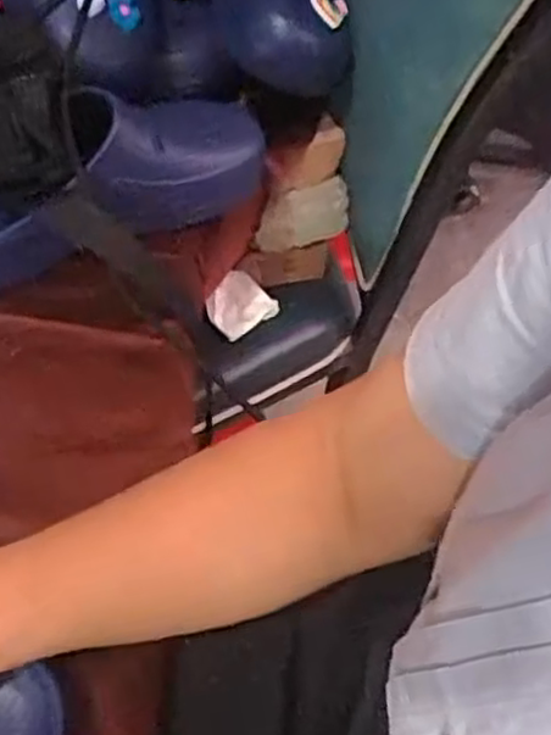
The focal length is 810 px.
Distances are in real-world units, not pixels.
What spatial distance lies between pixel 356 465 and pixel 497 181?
41.1cm

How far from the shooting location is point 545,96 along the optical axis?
2.126 feet

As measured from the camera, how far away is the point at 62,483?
1.473 ft

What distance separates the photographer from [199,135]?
0.610 m

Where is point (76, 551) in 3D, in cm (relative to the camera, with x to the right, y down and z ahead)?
(-8.8, 8.2, 33.9)

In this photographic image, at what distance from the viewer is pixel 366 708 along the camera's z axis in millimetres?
402

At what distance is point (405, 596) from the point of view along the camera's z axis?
1.374 ft

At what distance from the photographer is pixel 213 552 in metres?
0.356

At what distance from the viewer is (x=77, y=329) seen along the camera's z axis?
53.6cm

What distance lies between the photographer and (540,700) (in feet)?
0.785

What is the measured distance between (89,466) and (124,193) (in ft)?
0.634

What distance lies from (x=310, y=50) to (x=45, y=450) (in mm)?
409

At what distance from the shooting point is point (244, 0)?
0.748 metres

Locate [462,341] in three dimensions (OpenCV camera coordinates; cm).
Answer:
(6.8, -0.7, 31.5)

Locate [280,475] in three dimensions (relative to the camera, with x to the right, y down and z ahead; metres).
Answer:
(0.002, 0.052, 0.369)

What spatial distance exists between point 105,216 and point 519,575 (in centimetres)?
38.1
